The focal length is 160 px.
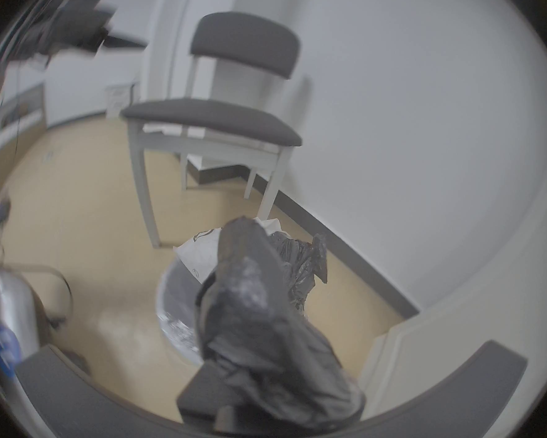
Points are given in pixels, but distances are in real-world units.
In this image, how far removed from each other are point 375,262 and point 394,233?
14.8cm

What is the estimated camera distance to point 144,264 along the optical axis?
0.40 meters

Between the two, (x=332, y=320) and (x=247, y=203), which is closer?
(x=332, y=320)

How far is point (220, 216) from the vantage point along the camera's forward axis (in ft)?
2.22

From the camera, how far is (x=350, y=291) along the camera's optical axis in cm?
59.5

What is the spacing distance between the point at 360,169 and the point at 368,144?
9.0cm

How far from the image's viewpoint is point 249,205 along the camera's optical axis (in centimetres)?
80.2

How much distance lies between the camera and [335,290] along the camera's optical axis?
57.9 centimetres

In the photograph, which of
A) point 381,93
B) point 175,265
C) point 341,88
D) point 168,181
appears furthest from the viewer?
point 168,181

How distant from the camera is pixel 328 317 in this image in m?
0.49

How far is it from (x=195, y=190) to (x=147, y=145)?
20.11 inches

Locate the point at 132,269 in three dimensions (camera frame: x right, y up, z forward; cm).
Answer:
(-42.6, -15.3, 37.0)

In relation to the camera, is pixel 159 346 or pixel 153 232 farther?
pixel 153 232

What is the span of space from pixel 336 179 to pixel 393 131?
268mm

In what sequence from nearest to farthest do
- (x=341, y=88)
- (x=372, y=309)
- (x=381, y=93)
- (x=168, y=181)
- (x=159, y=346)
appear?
1. (x=159, y=346)
2. (x=381, y=93)
3. (x=341, y=88)
4. (x=372, y=309)
5. (x=168, y=181)

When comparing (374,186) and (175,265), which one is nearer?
(175,265)

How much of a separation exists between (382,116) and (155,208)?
0.92 metres

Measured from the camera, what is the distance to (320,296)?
542 millimetres

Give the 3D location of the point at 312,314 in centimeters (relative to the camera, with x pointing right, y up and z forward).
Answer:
(13.5, -32.1, 48.5)

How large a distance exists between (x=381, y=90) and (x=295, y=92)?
13.56 inches

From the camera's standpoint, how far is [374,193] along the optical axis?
0.52 metres

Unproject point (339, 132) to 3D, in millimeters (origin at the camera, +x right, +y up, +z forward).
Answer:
(246, 320, 526)

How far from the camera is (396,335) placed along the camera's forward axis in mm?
355
